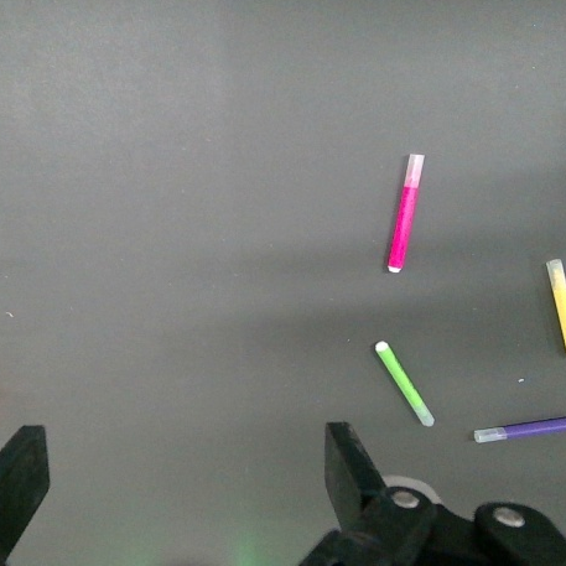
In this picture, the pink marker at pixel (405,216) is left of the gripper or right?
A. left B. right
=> B
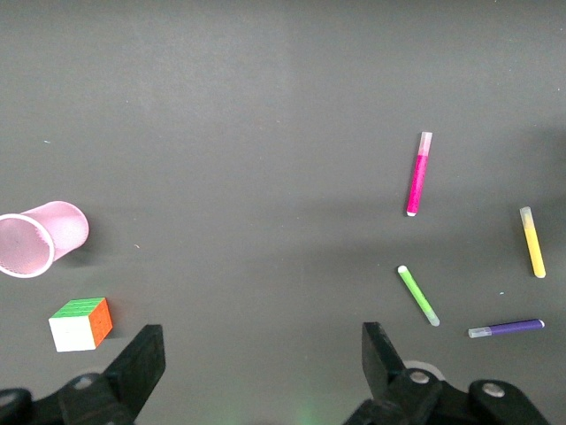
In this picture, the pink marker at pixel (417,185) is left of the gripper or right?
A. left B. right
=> B
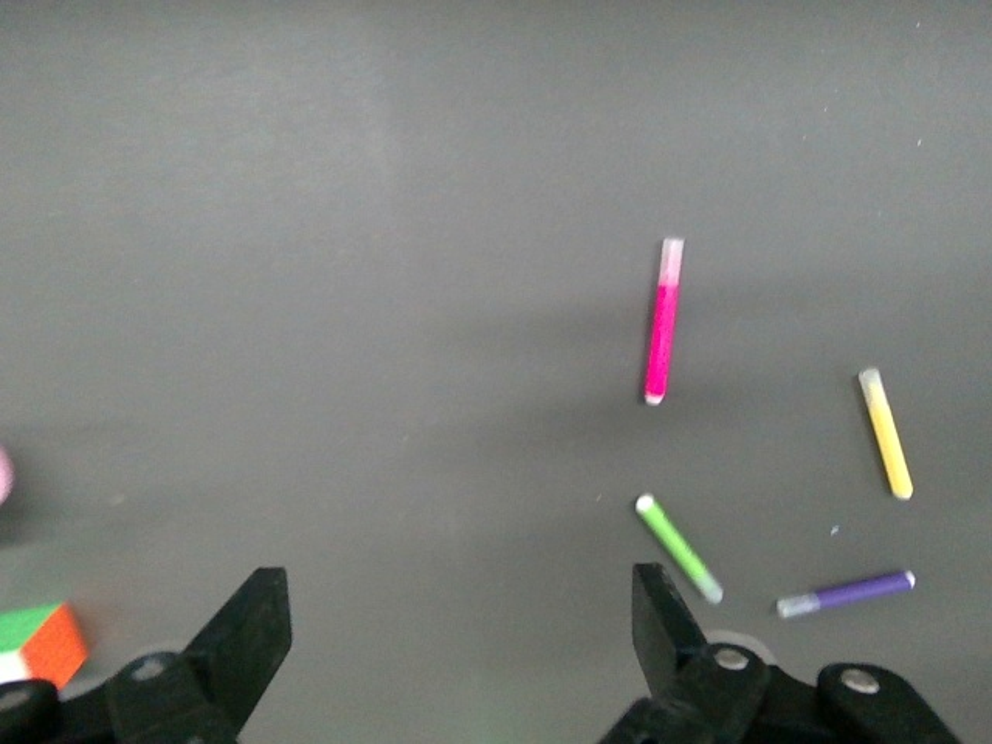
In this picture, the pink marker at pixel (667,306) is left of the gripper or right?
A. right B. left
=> A
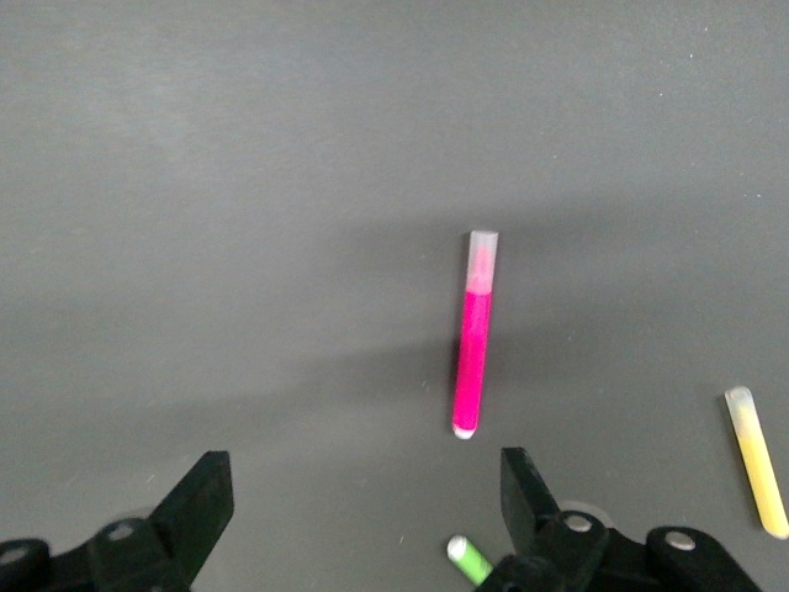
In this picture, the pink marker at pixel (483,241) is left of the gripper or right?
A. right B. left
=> A
